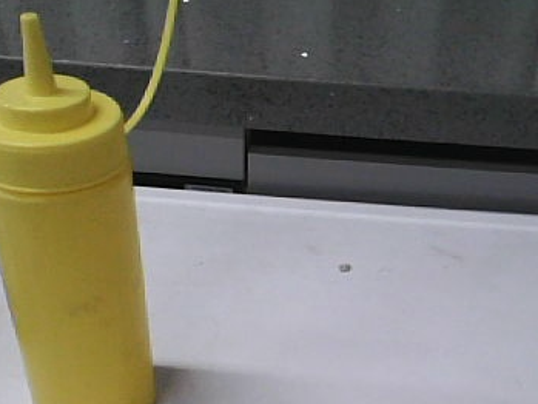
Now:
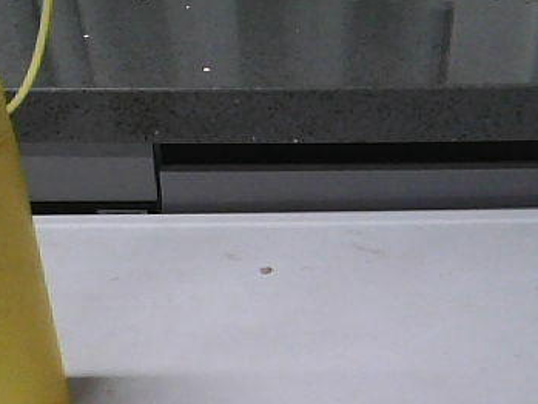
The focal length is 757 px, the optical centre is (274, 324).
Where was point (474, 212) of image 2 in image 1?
out of view
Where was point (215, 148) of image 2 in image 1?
[304, 134]
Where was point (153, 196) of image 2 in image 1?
[240, 175]
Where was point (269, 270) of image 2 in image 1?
[347, 268]
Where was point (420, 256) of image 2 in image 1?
[499, 266]
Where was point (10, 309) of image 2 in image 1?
[112, 317]
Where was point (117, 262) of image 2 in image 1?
[202, 246]
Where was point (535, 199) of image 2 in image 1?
out of view
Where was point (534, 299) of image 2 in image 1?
out of view
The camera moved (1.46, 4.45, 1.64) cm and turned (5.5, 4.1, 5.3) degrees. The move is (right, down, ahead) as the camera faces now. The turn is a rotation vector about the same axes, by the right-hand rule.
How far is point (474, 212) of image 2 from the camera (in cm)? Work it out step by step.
In image 1: out of view, so can't triangulate
Estimated depth ≈ 57.5 cm
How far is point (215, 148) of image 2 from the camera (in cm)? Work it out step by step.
In image 1: (304, 134)
Lens distortion: small
Without the rotation = (304, 134) rotated by (-5.5, -4.1, -5.3) degrees = (236, 210)
Shift in y = 210 − 148 = 62 px
Pixels from centre = 210 − 324 = -114 px
Depth = (focal length × move down − pixels from centre × move ahead) / shift = (757 × 4.45 − (-114) × 1.64) / 62 = (3368.65 − (-186.96)) / 62 = 3555.61 / 62 = 57.3 cm
